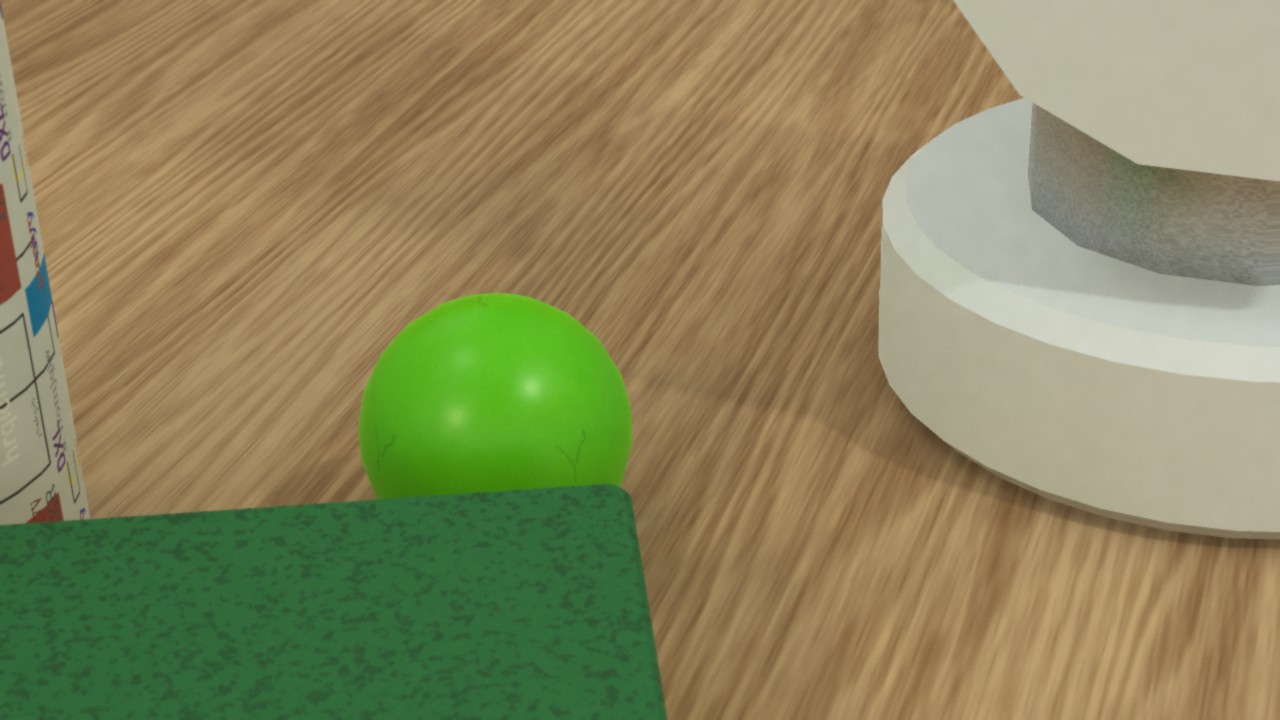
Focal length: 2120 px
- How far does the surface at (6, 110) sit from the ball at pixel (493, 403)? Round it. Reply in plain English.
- The Euclidean distance from the ball at pixel (493, 403) to the surface at (6, 110) measures 3 in.
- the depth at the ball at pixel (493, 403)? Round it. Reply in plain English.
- The ball at pixel (493, 403) lies at roughly 12 in from the camera.
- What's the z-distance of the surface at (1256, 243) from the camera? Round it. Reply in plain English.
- From the lens, the surface at (1256, 243) is about 13 in away.
